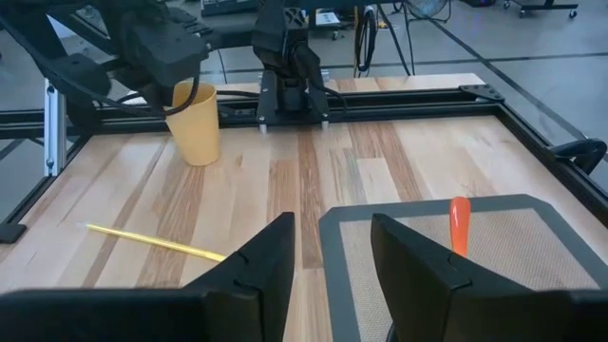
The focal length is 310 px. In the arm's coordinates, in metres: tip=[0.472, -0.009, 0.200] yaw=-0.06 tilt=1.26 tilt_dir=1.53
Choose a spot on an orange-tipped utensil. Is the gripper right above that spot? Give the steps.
Orange-tipped utensil: at (459, 225)
Where the gripper would land: below the image
Error right in the image ≈ 0.106 m
Error up in the image ≈ 0.089 m
Image right, in the arm's axes = (cos(yaw), sin(yaw)) = (cos(-0.06), sin(-0.06)) = (0.998, -0.060)
Image up, in the arm's axes = (-sin(yaw), cos(yaw)) = (0.060, 0.998)
Move = error right * image right + error up * image up = 0.106 * (0.998, -0.060) + 0.089 * (0.060, 0.998) = (0.111, 0.082) m
Target = tip + move = (0.472, -0.009) + (0.111, 0.082) = (0.583, 0.073) m
Distance to move = sqrt(0.111^2 + 0.082^2) = 0.138 m
Lined up (within 0.02 m)? 0.138 >= 0.02, so no
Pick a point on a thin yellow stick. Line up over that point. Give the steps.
Thin yellow stick: at (156, 241)
Where the gripper would land: below the image
Error right in the image ≈ -0.193 m
Error up in the image ≈ 0.158 m
Image right, in the arm's axes = (cos(yaw), sin(yaw)) = (cos(-0.06), sin(-0.06)) = (0.998, -0.060)
Image up, in the arm's axes = (-sin(yaw), cos(yaw)) = (0.060, 0.998)
Move = error right * image right + error up * image up = -0.193 * (0.998, -0.060) + 0.158 * (0.060, 0.998) = (-0.183, 0.169) m
Target = tip + move = (0.472, -0.009) + (-0.183, 0.169) = (0.289, 0.160) m
Distance to move = sqrt((-0.183)^2 + 0.169^2) = 0.249 m
Lined up before moving (within 0.02 m)? 0.249 >= 0.02, so no
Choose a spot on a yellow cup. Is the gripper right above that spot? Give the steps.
Yellow cup: at (195, 121)
Where the gripper would land: below the image
Error right in the image ≈ -0.163 m
Error up in the image ≈ 0.292 m
Image right, in the arm's axes = (cos(yaw), sin(yaw)) = (cos(-0.06), sin(-0.06)) = (0.998, -0.060)
Image up, in the arm's axes = (-sin(yaw), cos(yaw)) = (0.060, 0.998)
Move = error right * image right + error up * image up = -0.163 * (0.998, -0.060) + 0.292 * (0.060, 0.998) = (-0.145, 0.301) m
Target = tip + move = (0.472, -0.009) + (-0.145, 0.301) = (0.327, 0.292) m
Distance to move = sqrt((-0.145)^2 + 0.301^2) = 0.334 m
Lined up (within 0.02 m)? 0.334 >= 0.02, so no
